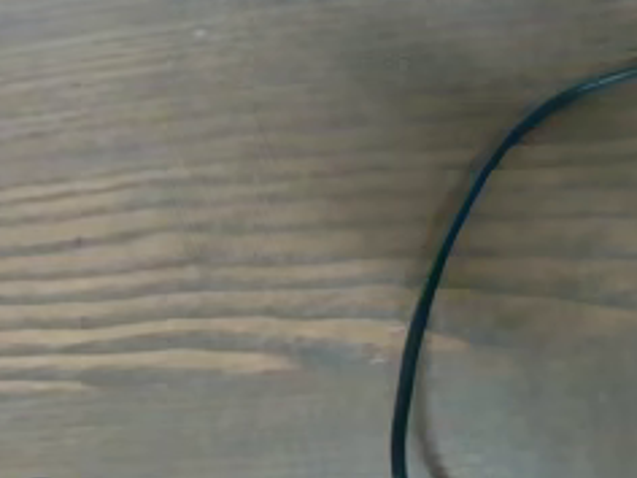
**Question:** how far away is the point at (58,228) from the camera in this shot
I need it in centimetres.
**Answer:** I'd estimate 36.0 cm.

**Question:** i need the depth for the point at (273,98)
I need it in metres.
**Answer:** It's 0.346 m away.

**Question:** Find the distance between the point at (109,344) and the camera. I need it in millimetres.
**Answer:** Somewhere near 340 mm.

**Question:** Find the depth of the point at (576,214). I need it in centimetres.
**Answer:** 29.7 cm, roughly.

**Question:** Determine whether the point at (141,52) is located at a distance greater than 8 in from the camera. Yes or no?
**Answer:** Yes.

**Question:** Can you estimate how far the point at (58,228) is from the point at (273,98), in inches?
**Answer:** They're about 3.7 in apart.

